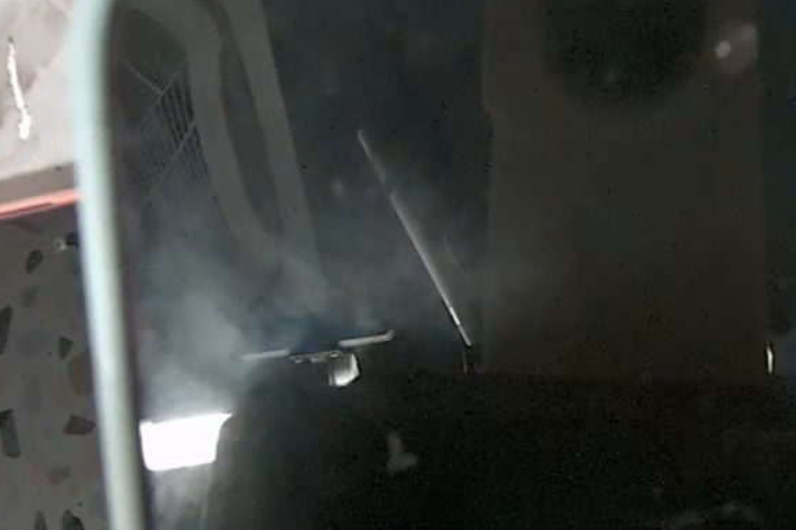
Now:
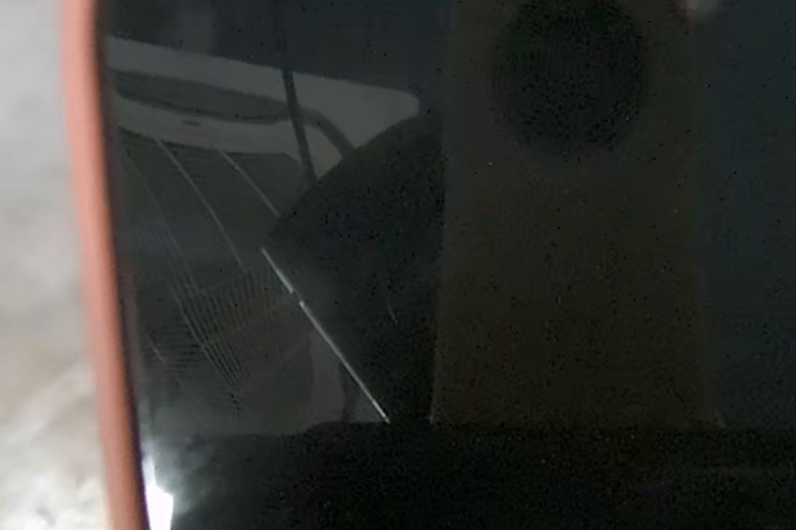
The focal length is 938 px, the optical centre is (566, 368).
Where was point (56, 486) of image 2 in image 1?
out of view
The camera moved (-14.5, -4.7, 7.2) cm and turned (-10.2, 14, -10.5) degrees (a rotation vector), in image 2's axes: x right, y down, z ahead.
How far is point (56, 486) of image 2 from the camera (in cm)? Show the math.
Same point in image 1: out of view, so can't triangulate
Estimated depth ≈ 9.6 cm
